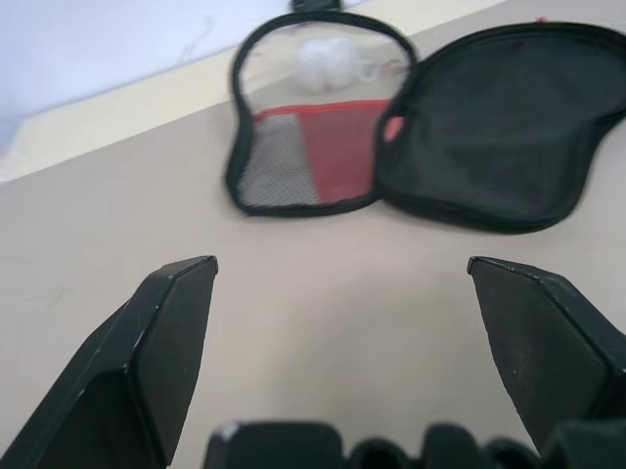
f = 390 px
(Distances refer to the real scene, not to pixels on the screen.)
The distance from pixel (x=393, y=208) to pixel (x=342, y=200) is 0.035 m.
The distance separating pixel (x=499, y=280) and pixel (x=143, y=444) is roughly 0.081 m.
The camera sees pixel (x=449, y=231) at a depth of 0.222 m.
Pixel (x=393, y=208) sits 0.250 m from the camera.
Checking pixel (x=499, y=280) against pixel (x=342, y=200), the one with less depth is pixel (x=499, y=280).
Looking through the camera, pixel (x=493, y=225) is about 0.212 m away.
